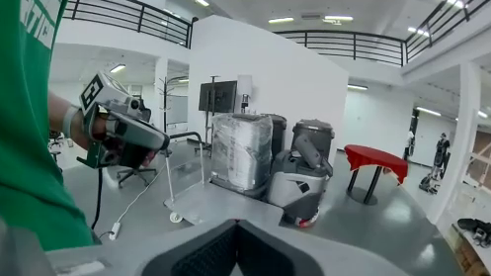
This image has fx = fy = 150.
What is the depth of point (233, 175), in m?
1.701
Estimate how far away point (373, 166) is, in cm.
320.2
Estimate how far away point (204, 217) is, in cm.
125.6
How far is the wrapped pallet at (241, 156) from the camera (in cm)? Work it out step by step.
True span ≈ 88.2 cm
Endpoints: (240, 191), (243, 113)
Span in the image = sqrt((243 - 240)^2 + (191 - 113)^2) = 78 px
Distance from the camera = focal length * true span / span in the image = 150 * 88.2 / 78 = 169.6 cm
